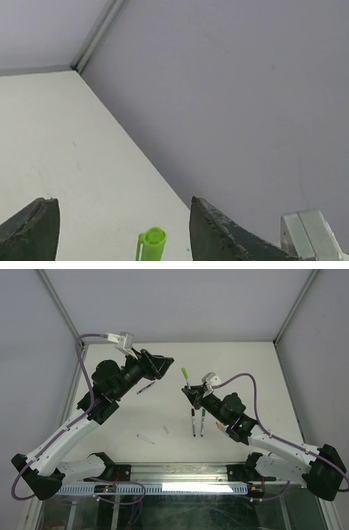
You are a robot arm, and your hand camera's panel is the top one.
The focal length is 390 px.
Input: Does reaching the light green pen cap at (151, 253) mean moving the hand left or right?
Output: Right, as far as I can tell.
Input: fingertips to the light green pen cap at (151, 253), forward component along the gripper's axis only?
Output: About 16mm.
